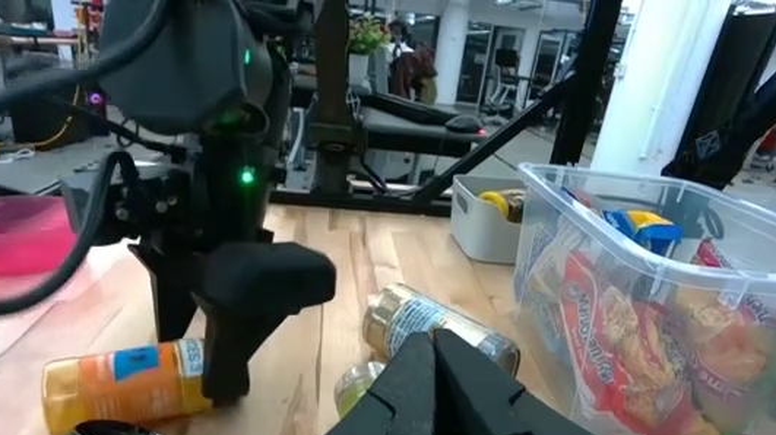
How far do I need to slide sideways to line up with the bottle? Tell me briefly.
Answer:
Probably 15.8 cm to the left.
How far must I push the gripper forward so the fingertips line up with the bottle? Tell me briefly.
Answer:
Looks like 13.9 cm.
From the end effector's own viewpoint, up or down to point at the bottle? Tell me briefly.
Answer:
Down.
